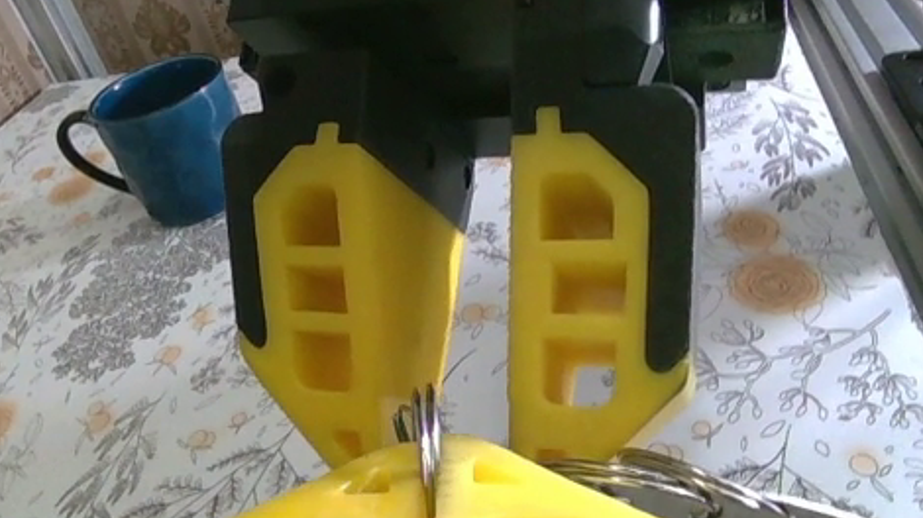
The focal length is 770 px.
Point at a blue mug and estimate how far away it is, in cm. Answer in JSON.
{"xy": [162, 120], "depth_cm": 45.3}
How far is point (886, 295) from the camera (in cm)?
32.5
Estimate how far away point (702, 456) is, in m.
0.284
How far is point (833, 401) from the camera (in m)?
0.290
